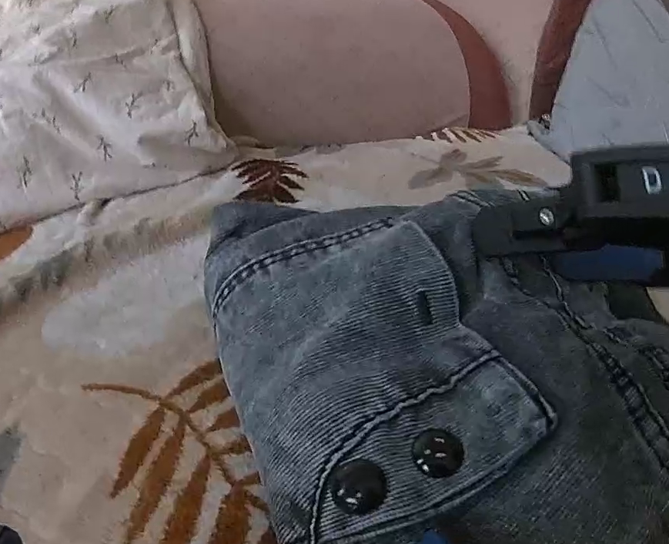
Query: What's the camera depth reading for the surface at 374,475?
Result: 114 millimetres
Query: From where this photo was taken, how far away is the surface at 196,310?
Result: 238 millimetres
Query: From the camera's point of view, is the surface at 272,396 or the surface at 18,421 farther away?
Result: the surface at 18,421
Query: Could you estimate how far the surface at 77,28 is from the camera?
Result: 356 millimetres
